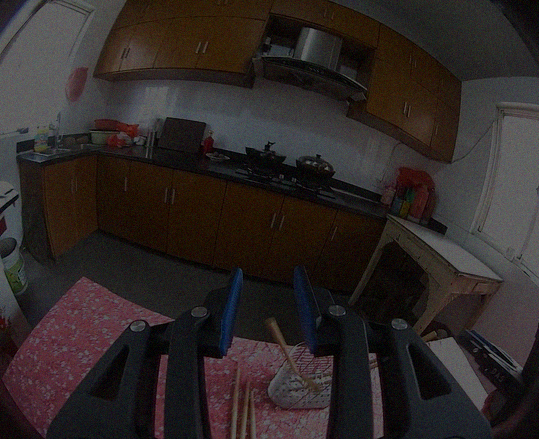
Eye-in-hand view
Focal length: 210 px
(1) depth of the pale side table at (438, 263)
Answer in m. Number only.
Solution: 0.74
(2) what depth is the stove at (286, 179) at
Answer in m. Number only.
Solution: 1.48
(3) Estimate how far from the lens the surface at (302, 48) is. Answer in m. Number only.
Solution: 1.16
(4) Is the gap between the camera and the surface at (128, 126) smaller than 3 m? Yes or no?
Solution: Yes.
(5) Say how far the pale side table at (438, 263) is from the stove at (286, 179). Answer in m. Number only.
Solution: 1.13
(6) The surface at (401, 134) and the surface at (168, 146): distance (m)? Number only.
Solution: 2.05
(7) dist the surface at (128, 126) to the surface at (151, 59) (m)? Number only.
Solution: 0.68
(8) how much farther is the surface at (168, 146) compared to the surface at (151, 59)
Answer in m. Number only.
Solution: 0.51
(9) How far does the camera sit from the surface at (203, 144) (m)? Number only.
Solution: 1.66
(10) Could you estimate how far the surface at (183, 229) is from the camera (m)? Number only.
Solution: 1.38
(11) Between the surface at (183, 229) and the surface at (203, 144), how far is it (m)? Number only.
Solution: 0.77
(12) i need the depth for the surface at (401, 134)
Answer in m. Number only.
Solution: 1.43
